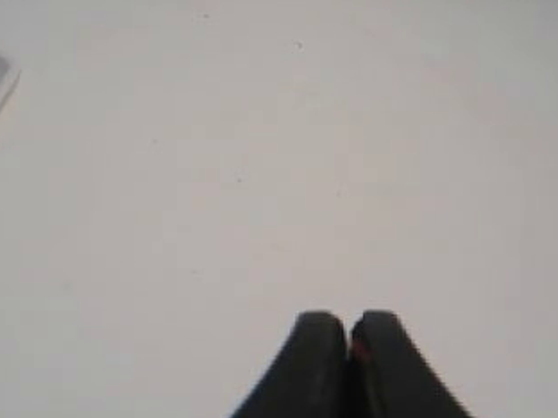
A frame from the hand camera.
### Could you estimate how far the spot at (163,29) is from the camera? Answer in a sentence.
Measured from the camera, the spot at (163,29) is 614 millimeters away.

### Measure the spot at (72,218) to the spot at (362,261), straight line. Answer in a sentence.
From the spot at (72,218) to the spot at (362,261) it is 141 millimeters.

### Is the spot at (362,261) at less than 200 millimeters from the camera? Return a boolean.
False

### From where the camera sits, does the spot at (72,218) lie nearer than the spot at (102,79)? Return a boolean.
True

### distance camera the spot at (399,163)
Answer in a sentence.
As far as I can tell, the spot at (399,163) is 482 millimeters from the camera.

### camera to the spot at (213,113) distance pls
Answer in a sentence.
The range from the camera to the spot at (213,113) is 521 millimeters.

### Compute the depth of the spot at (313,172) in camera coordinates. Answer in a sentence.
The spot at (313,172) appears at a camera distance of 471 millimeters.

